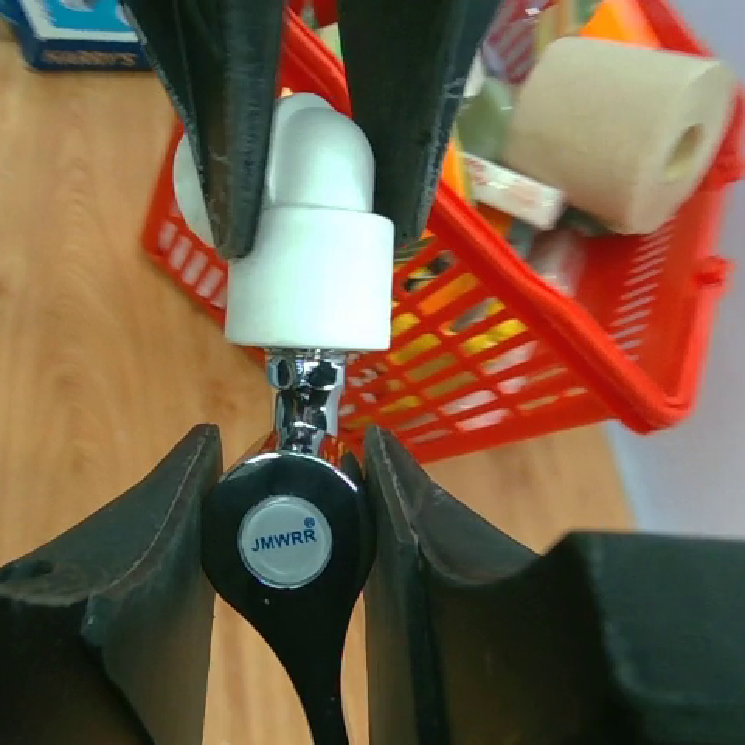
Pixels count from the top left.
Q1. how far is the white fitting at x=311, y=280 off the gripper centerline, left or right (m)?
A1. Right by 0.010 meters.

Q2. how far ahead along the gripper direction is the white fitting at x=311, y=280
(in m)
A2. 0.018 meters.

